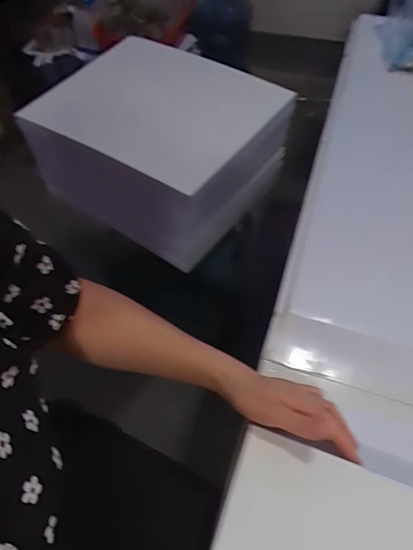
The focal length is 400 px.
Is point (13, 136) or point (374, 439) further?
point (13, 136)

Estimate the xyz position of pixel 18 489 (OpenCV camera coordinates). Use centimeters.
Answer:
(-12.3, 14.1, 26.3)

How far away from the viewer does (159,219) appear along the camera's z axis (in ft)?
2.42

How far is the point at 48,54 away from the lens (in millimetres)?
1542

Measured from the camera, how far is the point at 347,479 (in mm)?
398

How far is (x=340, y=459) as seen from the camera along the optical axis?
407 millimetres

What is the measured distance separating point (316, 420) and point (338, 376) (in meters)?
0.10

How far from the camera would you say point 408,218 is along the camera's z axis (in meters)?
0.76

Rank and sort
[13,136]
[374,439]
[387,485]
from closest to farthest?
1. [387,485]
2. [374,439]
3. [13,136]

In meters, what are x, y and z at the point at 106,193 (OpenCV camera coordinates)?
(-0.193, -0.158, 0.777)

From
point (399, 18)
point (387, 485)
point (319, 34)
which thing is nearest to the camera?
point (387, 485)

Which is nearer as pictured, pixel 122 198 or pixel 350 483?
pixel 350 483

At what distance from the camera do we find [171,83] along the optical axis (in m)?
0.91

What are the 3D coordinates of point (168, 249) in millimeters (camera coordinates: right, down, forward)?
(-75, -51, 799)

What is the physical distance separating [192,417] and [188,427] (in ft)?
0.06

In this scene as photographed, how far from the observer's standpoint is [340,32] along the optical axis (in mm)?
2020

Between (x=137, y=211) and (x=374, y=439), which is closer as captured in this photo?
(x=374, y=439)

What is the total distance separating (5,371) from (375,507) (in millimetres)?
358

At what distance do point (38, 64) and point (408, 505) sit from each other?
1785 mm

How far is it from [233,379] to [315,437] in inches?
3.84

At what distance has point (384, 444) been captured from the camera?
0.46 metres

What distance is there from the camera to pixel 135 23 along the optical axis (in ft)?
4.39

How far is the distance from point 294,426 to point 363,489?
8.8 centimetres
